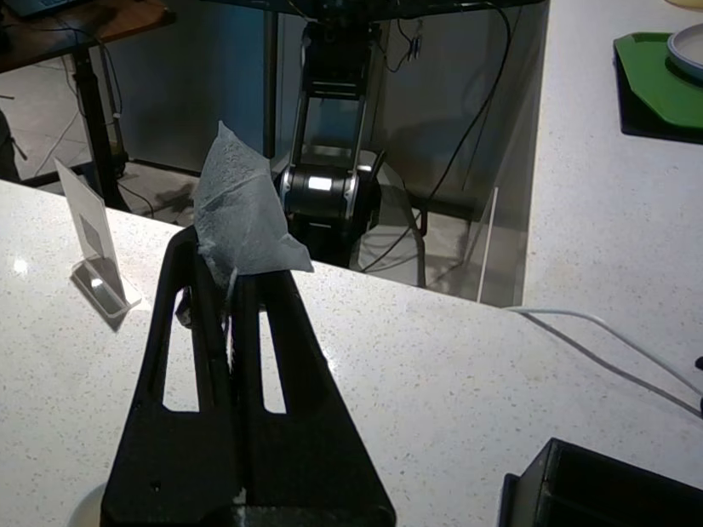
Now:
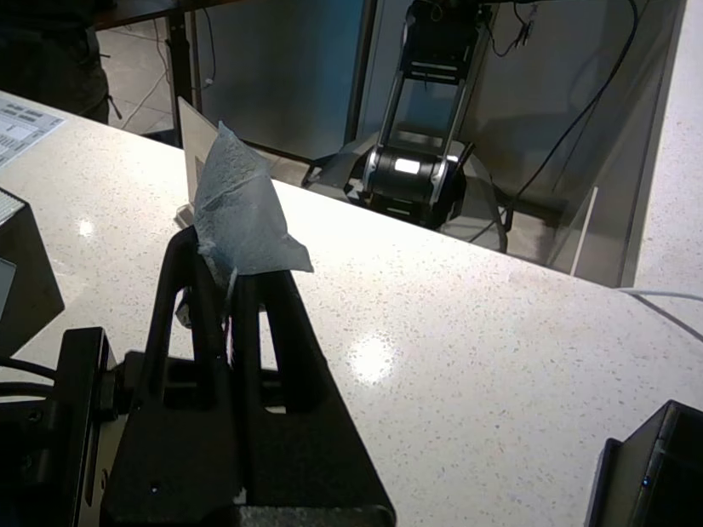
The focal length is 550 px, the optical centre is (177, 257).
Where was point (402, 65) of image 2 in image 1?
[304, 85]
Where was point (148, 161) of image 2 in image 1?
[43, 216]
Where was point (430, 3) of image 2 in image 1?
[322, 25]
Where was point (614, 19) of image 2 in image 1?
[493, 29]
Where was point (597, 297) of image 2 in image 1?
[489, 319]
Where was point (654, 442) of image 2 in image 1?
[541, 484]
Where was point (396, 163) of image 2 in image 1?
[309, 182]
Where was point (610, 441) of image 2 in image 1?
[508, 476]
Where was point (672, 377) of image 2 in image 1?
[563, 396]
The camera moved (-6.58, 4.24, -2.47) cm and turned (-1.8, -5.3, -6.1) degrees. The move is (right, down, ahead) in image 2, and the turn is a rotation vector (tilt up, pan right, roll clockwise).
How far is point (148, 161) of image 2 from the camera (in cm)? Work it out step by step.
In image 1: (43, 216)
Lens distortion: small
Corrected for the turn = (43, 216) rotated by (1.8, 5.3, 6.1) degrees = (101, 188)
Disparity in x = 101 − 148 = -47 px
Pixels from centre = 101 − 177 = -76 px
Depth = (focal length × move right − pixels from centre × move ahead) ÷ disparity = (550 × (-6.58) − (-76) × (-2.47)) ÷ (-47) = (-3619 − 187.72) ÷ (-47) = -3806.72 ÷ (-47) = 81.0 cm
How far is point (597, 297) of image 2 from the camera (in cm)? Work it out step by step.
In image 1: (489, 319)
Lens distortion: too large to triangulate
Depth ≈ 55.7 cm
